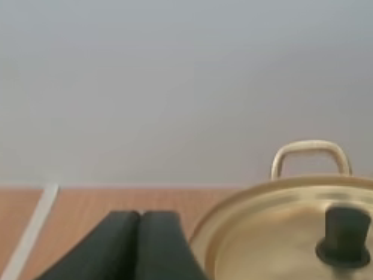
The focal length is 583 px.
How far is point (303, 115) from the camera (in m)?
0.493
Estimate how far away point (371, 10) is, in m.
0.460
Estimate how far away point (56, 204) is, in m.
0.495
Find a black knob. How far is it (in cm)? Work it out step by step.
Position in the image: (343, 235)
Edges: (340, 268), (352, 207)
Size in the image = sqrt((352 - 340)**2 + (268 - 207)**2) = 62 px
Physical size ~ 3.1 cm
Depth = focal length * physical size / size in the image = 583 * 3.1 / 62 = 29.1 cm
